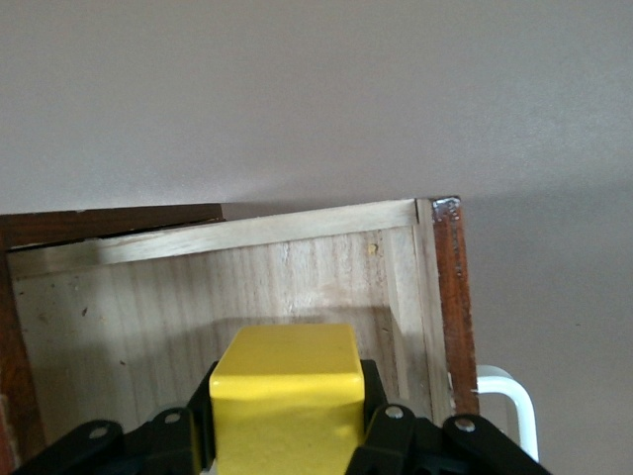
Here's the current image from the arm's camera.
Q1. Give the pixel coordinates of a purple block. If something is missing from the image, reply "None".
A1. None

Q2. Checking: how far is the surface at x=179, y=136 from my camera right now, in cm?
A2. Around 31.4 centimetres.

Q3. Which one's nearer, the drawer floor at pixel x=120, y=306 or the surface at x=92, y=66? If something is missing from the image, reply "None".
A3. The drawer floor at pixel x=120, y=306.

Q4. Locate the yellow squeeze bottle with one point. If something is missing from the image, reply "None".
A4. None

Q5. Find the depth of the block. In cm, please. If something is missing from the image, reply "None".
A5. Around 12.4 centimetres.

